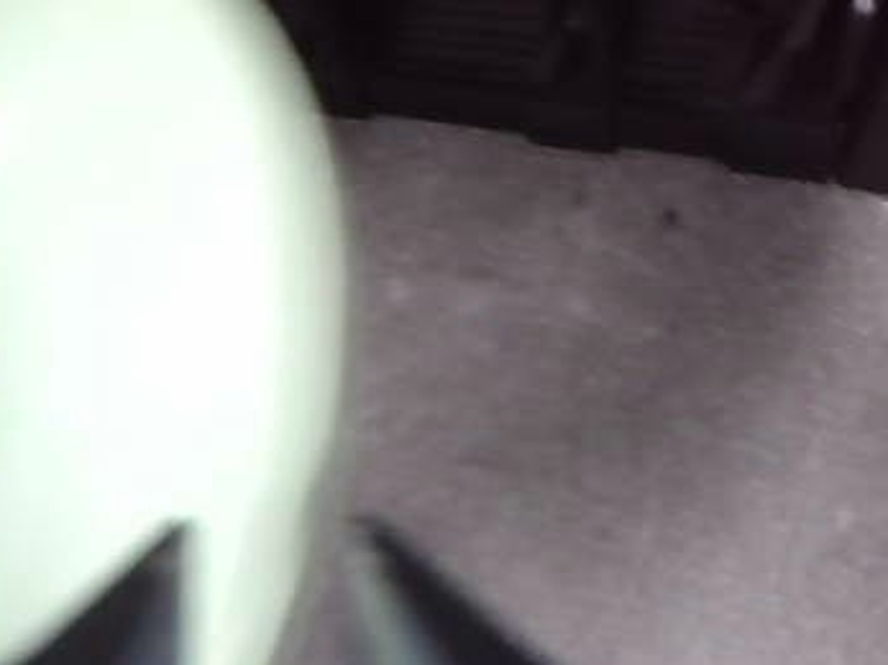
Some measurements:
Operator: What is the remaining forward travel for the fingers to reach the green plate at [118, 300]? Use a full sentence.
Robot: The forward offset of the green plate at [118, 300] from the gripper's fingertips along the gripper's axis is 80 mm.
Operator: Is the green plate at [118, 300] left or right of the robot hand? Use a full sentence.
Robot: To bring the tool in line with the green plate at [118, 300], nudge it left.
